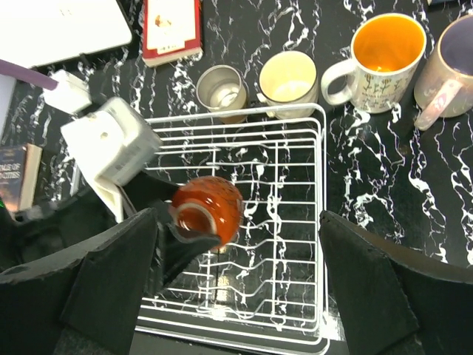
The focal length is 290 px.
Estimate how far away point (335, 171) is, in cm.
46.6
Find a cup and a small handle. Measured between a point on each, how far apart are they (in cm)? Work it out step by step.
Cup: pixel (388, 44), depth ≈ 40.9 cm
Small handle: pixel (261, 97), depth ≈ 45.8 cm
Gap across the image ≈ 18.8 cm
Depth gap = 45.8 − 40.9 = 4.9 cm
Straight-line distance = √(gap across the image² + depth gap²) = √(18.8² + 4.9²) = 19.4 cm
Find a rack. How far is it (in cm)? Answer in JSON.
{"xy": [252, 295], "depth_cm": 46.3}
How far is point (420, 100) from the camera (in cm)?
43.1
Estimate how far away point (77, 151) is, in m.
0.169
